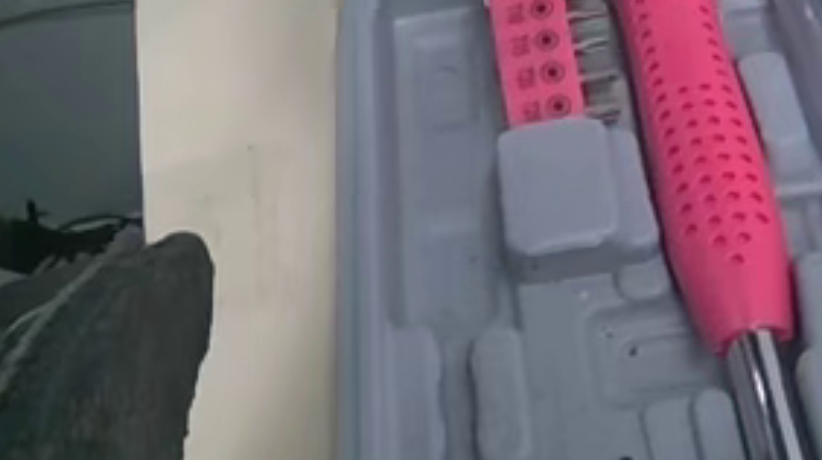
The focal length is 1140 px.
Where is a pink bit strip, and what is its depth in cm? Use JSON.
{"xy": [531, 18], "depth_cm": 24.2}
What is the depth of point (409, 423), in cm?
20.0
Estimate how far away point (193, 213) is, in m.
0.252
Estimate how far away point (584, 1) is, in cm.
25.0
